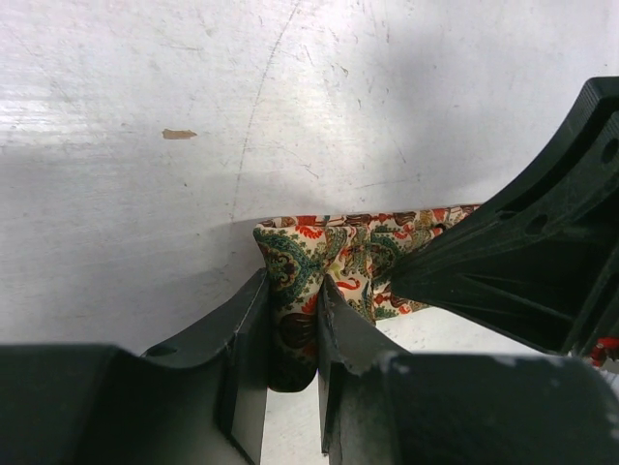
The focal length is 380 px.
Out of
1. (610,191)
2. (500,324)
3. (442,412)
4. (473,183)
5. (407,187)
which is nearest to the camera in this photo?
(442,412)

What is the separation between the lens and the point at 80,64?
11.8 cm

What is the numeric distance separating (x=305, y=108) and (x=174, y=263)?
89 mm

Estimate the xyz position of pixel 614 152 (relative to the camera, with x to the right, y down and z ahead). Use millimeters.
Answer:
(95, -26, 116)

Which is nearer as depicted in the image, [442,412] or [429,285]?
[442,412]

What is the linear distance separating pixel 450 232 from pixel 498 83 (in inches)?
6.49

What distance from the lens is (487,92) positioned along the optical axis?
0.269 m

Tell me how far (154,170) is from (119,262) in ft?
0.113

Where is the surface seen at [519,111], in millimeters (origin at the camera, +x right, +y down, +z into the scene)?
(170, -100, 302)

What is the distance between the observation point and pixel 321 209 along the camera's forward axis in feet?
0.611

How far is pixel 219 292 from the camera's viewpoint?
0.517 feet

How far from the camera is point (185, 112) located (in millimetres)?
140

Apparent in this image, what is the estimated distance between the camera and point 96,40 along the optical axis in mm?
120

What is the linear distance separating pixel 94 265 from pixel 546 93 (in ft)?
1.222

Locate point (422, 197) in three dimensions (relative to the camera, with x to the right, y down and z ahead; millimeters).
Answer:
(71, -25, 236)

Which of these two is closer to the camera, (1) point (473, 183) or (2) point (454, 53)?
(2) point (454, 53)

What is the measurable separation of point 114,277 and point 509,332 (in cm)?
16.5

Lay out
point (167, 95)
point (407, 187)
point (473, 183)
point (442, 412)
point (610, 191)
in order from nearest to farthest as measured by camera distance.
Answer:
point (442, 412), point (610, 191), point (167, 95), point (407, 187), point (473, 183)

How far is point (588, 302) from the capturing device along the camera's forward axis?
0.140m

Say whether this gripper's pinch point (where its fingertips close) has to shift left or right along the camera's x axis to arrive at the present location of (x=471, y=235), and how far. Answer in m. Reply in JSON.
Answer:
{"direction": "right", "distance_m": 0.076}

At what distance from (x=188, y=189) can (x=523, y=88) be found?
288 millimetres

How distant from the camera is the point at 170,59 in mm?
135

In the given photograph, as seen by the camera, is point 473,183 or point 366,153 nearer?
point 366,153

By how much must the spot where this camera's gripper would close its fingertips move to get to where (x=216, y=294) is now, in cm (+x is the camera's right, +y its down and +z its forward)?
(-3.3, 0.7, 0.7)

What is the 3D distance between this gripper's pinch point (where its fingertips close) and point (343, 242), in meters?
0.025

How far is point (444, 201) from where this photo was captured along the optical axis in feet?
0.822

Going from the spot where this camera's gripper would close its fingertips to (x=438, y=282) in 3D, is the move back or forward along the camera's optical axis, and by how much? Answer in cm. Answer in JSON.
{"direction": "forward", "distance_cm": 3.0}
